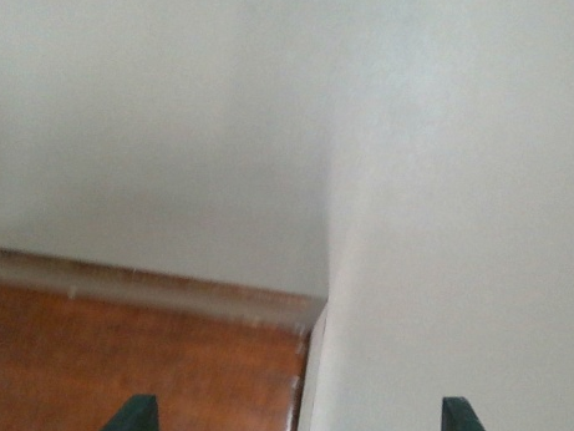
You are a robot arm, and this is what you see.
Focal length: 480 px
Tell me how far into the scene pixel x=158, y=355 sits, measured from the camera.
A: 464 mm
B: 324 mm
C: 159 mm
D: 227 mm
D: 227 mm
Estimate depth: pixel x=456, y=54.
A: 914 mm
B: 3927 mm
C: 1895 mm
D: 441 mm
D: 441 mm
Would pixel x=108, y=161 be more than 900 mm from the camera in this shot?
A: No
B: Yes
A: No
Camera distance of pixel x=122, y=71?
A: 477 mm
B: 1003 mm
C: 227 mm
A: 477 mm
What depth would a depth sensor at the camera report for pixel x=321, y=121?
A: 214 mm
B: 449 mm
C: 102 mm
B: 449 mm
distance from camera to pixel x=115, y=75?
A: 477 mm
B: 1030 mm
A: 477 mm
How far back from the lens is pixel x=293, y=294?
A: 823 mm
B: 226 mm
C: 431 mm
C: 431 mm
